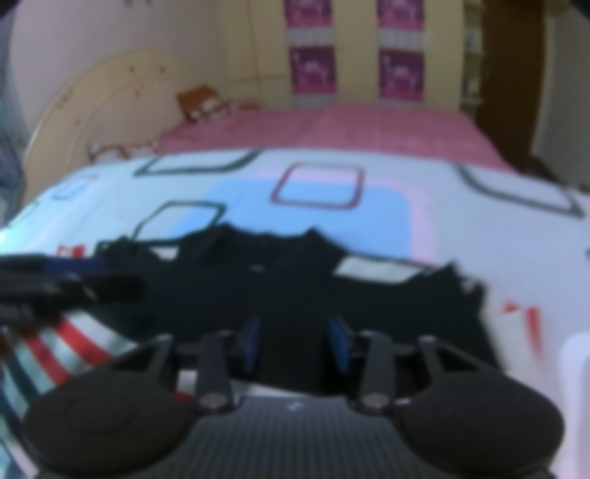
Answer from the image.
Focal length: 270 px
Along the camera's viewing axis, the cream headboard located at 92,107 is 0.9 metres out.
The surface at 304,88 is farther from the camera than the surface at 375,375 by 2.0 metres.
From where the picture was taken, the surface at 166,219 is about 0.3 metres away.
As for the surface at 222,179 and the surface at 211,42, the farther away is the surface at 211,42.
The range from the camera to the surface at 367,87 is 2.0 metres.
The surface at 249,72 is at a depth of 2.1 metres.
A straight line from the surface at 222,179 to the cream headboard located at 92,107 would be 1.2 metres long.
